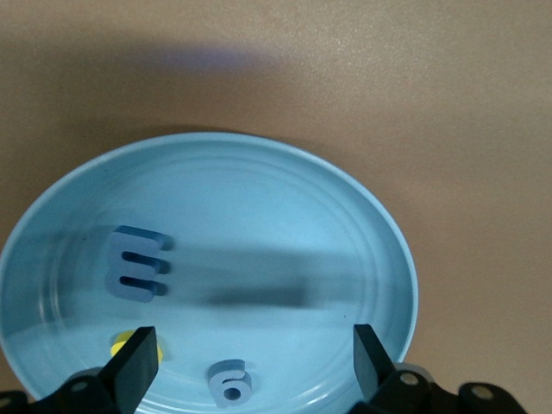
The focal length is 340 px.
- I want to know how far the spot at (251, 302) is from the camera. Answer in inches. Digits only.
= 7.1
- Say whether the blue plate at (260, 198) is located less than 10 in from the camera that shot this.
= Yep
- What is the range offset of the spot at (535, 145) behind the spot at (103, 40) in inches? Digits only.
= 1.3
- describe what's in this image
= A light blue round plate holds a blue letter E-like shape, a grey-blue piece shaped like a 6 and a partly hidden yellow item, with two black gripper fingers at the bottom edge.
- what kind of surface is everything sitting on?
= a plain tan-brown surface
